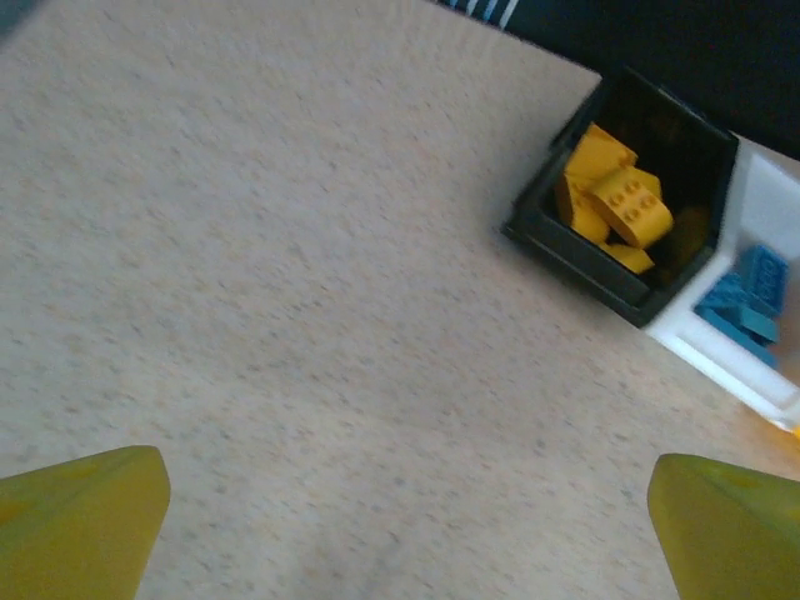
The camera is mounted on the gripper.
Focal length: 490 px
Is the black rectangular plastic bin @ x=690, y=153 left or right of the gripper, and by how much, in centimetres?
Looks like 23.1 cm right.
What is the Euclidean distance from the gripper fingertips to the small blue studded plastic brick @ x=763, y=269, in centimetres?
About 43.8 cm straight-line.
how far is the black rectangular plastic bin @ x=690, y=153 in front of gripper along the direction its pointing
In centimetres, please.
Roughly 34.3 cm.
